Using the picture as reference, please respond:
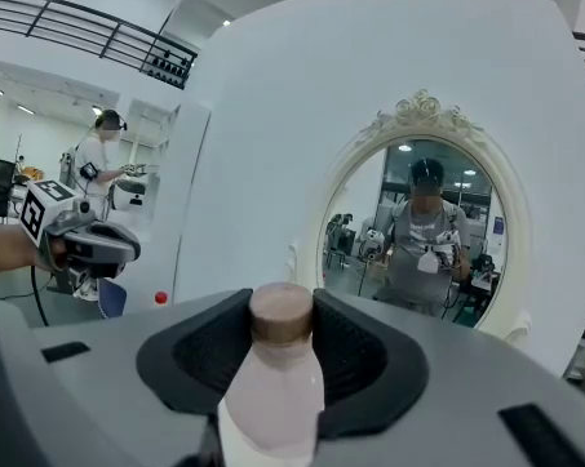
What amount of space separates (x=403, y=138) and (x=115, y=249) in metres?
0.60

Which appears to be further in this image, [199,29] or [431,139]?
[199,29]

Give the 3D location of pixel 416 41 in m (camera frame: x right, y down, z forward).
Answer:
(0.362, -0.516, 0.337)

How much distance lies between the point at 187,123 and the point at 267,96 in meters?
0.90

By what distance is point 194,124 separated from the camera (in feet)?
4.32

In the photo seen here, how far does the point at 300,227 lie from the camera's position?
24.13 inches

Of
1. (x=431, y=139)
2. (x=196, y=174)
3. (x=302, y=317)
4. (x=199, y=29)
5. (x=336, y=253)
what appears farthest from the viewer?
(x=199, y=29)

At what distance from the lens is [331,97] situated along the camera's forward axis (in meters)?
0.54

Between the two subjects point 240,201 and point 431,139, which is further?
point 240,201

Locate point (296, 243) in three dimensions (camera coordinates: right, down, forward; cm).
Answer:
(1.2, 3.0, 60.4)

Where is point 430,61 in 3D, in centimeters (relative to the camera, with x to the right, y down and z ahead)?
(36.5, -42.0, 32.2)

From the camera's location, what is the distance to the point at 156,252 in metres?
1.40

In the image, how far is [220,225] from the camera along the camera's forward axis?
39.53 inches

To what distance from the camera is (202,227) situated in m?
1.19

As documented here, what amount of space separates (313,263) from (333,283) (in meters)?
0.08

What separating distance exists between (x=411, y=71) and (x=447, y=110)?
171 mm

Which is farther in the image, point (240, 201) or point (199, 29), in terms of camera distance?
point (199, 29)

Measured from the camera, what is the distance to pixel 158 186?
1320 millimetres

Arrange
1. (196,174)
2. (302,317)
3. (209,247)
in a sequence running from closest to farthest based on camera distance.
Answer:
1. (302,317)
2. (209,247)
3. (196,174)

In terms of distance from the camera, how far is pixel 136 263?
1301 mm

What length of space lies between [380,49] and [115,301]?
1.49 m

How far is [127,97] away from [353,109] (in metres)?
3.81

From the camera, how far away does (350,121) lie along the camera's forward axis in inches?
19.31
